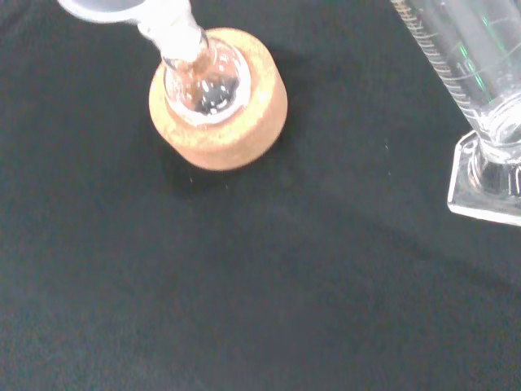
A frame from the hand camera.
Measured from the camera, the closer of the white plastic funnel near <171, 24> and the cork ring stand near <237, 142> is the white plastic funnel.
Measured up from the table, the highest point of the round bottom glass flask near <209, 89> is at 6.4 centimetres.
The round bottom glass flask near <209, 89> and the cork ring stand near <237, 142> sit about 3.2 centimetres from each other.
